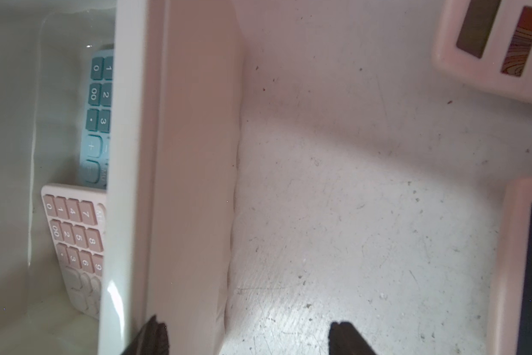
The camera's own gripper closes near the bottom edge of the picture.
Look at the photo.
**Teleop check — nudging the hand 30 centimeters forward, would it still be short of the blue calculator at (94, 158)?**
No.

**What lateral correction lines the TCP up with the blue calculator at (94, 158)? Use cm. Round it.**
It comes to 14 centimeters to the left.

